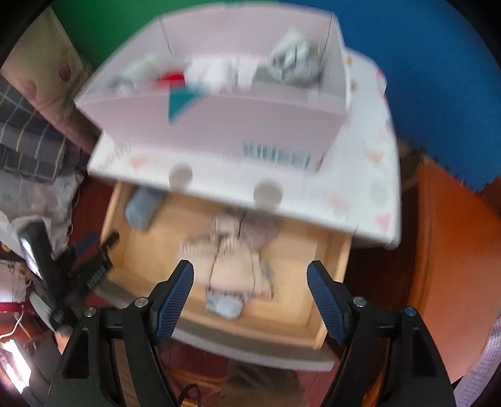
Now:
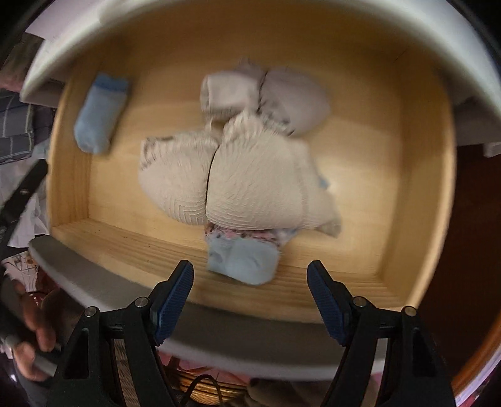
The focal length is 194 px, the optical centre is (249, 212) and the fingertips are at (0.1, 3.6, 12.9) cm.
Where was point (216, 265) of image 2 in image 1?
[210, 306]
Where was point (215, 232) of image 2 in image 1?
[212, 290]
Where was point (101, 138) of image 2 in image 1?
[144, 222]
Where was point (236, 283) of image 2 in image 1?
[219, 316]
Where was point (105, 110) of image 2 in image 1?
[150, 207]
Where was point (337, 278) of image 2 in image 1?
[273, 323]
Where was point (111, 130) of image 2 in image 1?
[150, 218]
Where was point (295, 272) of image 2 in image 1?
[251, 317]
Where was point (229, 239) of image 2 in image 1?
[218, 295]
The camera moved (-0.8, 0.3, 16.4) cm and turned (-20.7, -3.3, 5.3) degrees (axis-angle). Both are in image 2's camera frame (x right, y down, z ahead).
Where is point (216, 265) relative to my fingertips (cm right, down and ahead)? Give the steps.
In image 1: (210, 306)
Lens distortion: too large to triangulate
Depth: about 14.5 cm
Right of the camera = (x - centre x) * depth / focal length = (216 - 249) * 14.5 / 194 = -2.5 cm
Down from the camera = (y - centre y) * depth / focal length = (265 - 212) * 14.5 / 194 = 4.0 cm
Offset = (right, down, depth) - fingertips = (-2.5, 4.0, 14.5) - (0.1, 3.6, 12.9) = (-2.6, 0.4, 1.6) cm
Between the fingers? maybe
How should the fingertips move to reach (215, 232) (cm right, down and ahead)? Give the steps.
In image 1: (212, 290)
Lens distortion: too large to triangulate
Depth: about 14.5 cm
Right of the camera = (x - centre x) * depth / focal length = (215 - 249) * 14.5 / 194 = -2.5 cm
Down from the camera = (y - centre y) * depth / focal length = (232 - 212) * 14.5 / 194 = 1.5 cm
Offset = (right, down, depth) - fingertips = (-2.5, 1.5, 14.5) - (0.1, 3.6, 12.9) = (-2.6, -2.1, 1.6) cm
Between the fingers? no
